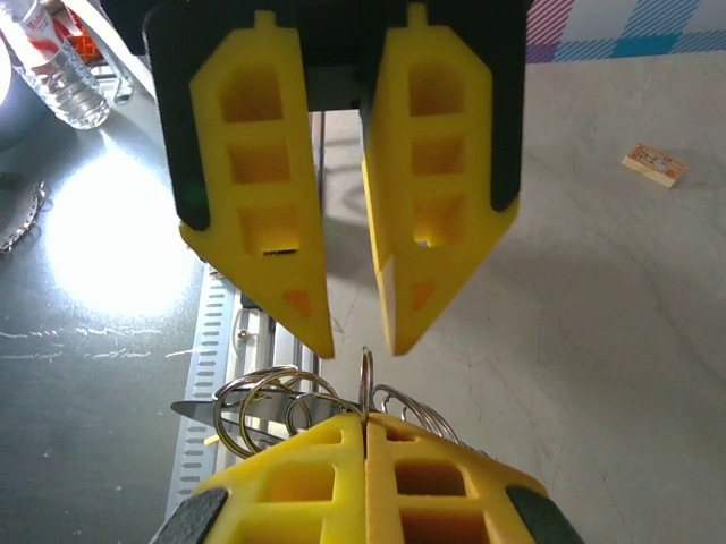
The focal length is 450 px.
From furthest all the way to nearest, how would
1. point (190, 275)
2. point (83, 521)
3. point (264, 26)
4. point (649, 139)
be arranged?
point (649, 139) > point (190, 275) > point (83, 521) > point (264, 26)

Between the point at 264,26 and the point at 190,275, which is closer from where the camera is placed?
the point at 264,26

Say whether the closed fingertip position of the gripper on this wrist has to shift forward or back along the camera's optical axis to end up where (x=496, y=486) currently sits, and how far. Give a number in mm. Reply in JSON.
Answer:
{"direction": "back", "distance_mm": 29}

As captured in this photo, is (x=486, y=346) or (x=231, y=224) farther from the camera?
(x=486, y=346)

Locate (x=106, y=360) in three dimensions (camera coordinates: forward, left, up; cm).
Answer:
(47.2, 26.9, -9.3)

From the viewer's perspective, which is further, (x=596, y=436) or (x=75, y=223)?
(x=75, y=223)

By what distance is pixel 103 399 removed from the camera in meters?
0.454

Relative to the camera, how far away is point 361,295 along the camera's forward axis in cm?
48.5

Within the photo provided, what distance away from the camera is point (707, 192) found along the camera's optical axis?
1.676 feet

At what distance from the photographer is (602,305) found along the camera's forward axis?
0.459 meters

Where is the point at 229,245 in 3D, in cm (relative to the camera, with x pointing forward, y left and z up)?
(8.6, 2.5, 0.5)

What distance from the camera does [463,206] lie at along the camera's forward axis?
0.296 ft

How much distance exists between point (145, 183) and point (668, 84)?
0.706m

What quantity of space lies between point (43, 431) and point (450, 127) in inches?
20.55

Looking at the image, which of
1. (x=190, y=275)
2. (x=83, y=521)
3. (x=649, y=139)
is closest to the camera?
(x=83, y=521)

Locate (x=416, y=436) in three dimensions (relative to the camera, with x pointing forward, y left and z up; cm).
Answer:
(8.0, -1.1, -2.9)

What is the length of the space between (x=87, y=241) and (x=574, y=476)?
589 mm

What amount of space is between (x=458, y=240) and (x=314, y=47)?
0.060 meters

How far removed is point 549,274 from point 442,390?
0.174m

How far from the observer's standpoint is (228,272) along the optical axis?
0.285 feet

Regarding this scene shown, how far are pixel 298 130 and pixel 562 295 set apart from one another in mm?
449

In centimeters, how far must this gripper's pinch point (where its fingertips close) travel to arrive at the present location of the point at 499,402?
36.9

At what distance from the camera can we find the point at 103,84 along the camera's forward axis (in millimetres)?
675

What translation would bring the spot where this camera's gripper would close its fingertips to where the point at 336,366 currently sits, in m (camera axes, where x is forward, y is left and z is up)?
(0.358, 0.023, -0.059)

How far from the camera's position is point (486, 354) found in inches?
17.59

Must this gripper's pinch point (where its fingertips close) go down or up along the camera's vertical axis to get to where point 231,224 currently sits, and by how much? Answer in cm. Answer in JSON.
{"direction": "up", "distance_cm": 4.4}

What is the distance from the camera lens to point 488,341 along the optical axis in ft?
1.483
